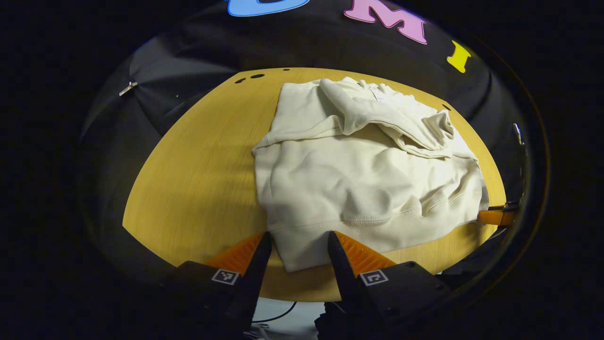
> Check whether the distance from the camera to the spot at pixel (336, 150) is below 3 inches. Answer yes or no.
No
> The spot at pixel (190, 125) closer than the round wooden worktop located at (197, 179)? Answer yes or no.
No
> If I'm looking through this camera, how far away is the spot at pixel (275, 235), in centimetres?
13.5 centimetres
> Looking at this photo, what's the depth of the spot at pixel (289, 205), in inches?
5.9 inches
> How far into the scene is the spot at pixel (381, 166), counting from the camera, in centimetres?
17.3 centimetres
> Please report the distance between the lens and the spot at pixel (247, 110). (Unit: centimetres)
28.3 centimetres
